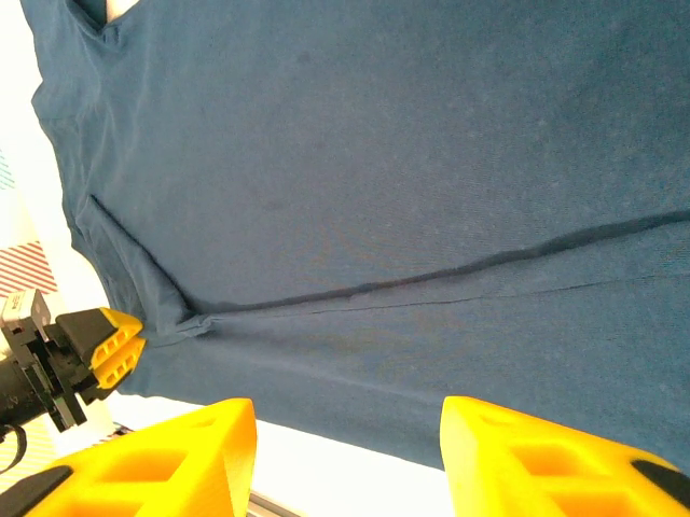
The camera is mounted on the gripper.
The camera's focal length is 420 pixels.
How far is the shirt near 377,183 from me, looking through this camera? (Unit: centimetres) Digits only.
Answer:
20.8
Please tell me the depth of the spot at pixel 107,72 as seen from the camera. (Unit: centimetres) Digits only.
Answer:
34.4
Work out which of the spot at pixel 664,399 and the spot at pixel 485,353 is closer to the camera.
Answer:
spot at pixel 664,399
